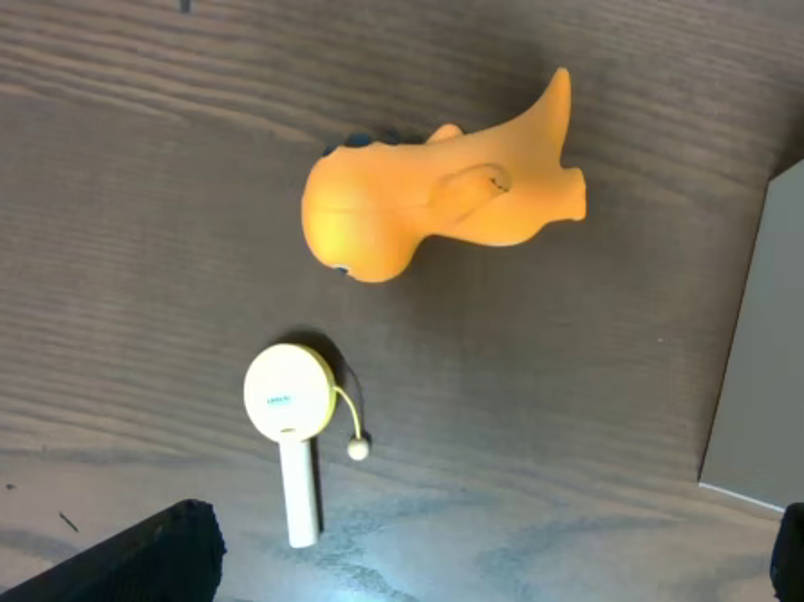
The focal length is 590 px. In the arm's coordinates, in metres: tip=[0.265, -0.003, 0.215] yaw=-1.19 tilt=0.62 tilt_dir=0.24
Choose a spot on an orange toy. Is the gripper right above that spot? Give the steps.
Orange toy: pixel (477, 187)
Spot straight below the gripper: (444, 451)
Offset right in the picture ≈ 0.010 m
Offset up in the picture ≈ 0.118 m
Picture right, in the arm's axes = (cos(yaw), sin(yaw)) = (cos(-1.19), sin(-1.19)) = (0.372, -0.928)
Picture up, in the arm's axes = (-sin(yaw), cos(yaw)) = (0.928, 0.372)
Move = offset right · picture right + offset up · picture up = 0.010 · (0.372, -0.928) + 0.118 · (0.928, 0.372) = (0.113, 0.035) m
Target = tip + move = (0.265, -0.003) + (0.113, 0.035) = (0.378, 0.032) m
Distance to move = √(0.113² + 0.035²) = 0.118 m
Lined up (within 0.02 m)? 0.118 ≥ 0.02, so no
